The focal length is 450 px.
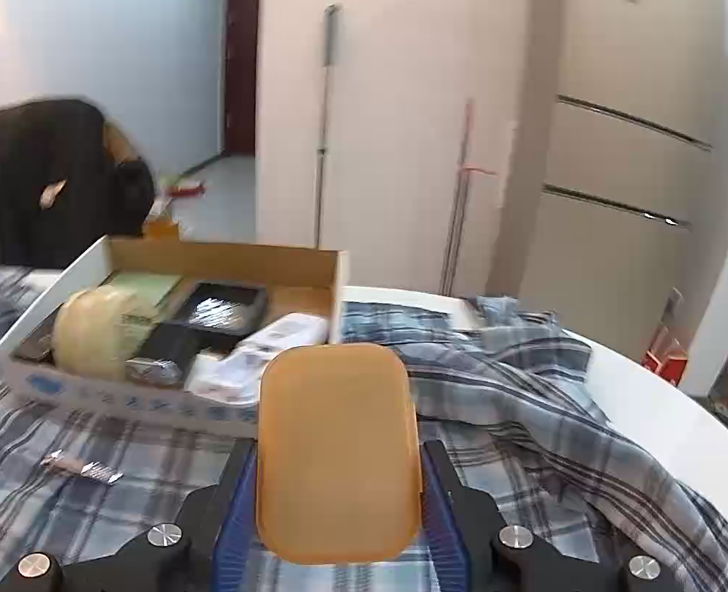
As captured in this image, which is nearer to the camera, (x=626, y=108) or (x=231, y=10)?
(x=626, y=108)

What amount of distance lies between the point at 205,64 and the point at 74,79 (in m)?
1.796

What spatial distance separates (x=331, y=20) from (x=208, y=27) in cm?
276.5

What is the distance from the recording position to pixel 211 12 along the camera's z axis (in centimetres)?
332.2

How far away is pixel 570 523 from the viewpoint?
0.705 ft

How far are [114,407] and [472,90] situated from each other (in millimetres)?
1531

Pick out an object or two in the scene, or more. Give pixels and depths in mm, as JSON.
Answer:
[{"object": "beige fridge", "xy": [628, 86], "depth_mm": 940}, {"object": "cardboard box", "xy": [191, 410], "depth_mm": 242}]

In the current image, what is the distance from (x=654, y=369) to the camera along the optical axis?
4.205 feet

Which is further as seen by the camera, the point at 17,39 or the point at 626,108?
the point at 17,39

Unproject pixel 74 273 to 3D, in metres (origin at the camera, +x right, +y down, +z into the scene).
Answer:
(-0.252, -0.025, 0.336)

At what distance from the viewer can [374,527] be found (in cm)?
9.9

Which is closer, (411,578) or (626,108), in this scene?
(411,578)

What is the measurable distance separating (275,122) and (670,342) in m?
1.663

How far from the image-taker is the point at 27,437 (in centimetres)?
22.2

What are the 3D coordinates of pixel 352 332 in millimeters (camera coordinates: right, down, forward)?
(-9, 29, 361)

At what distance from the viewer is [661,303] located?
3.974 feet

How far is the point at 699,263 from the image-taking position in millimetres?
1306

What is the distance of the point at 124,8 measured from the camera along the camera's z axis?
2153mm
